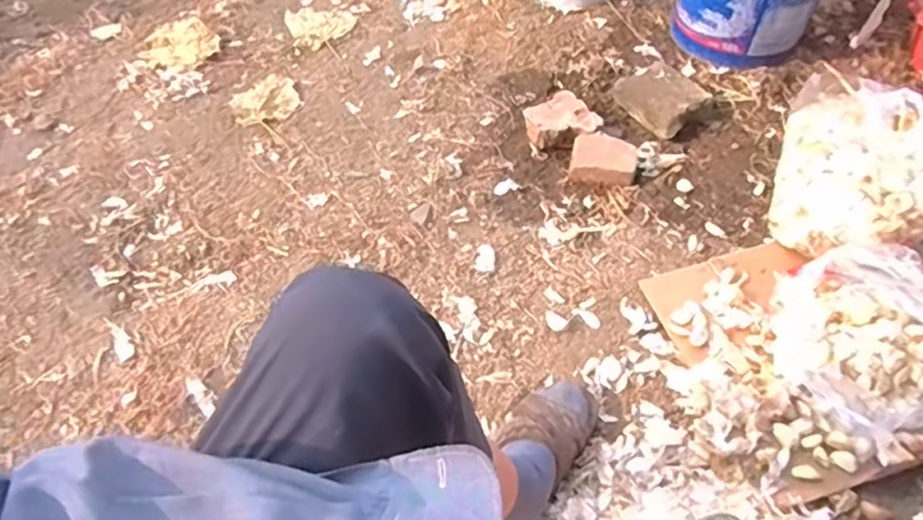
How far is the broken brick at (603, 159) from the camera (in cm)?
118.3
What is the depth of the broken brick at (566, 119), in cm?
125.2
